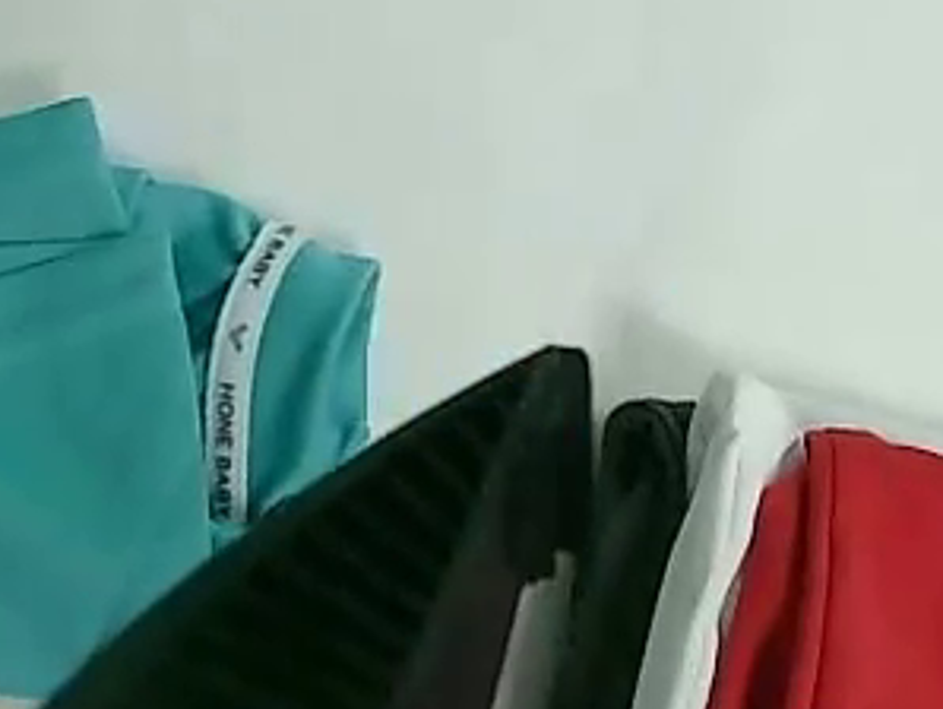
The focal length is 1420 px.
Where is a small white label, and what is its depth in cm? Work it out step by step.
Location: (235, 349)
Endpoints: (211, 515), (271, 224)
Apparent span = √((271 − 211)² + (515 − 224)²) = 297 px
True span ≈ 6.1 cm
Depth = focal length × true span ÷ apparent span = 1420 × 6.1 ÷ 297 = 29.2 cm
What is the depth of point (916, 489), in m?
0.319
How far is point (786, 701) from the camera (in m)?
0.290
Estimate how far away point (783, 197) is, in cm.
37.2
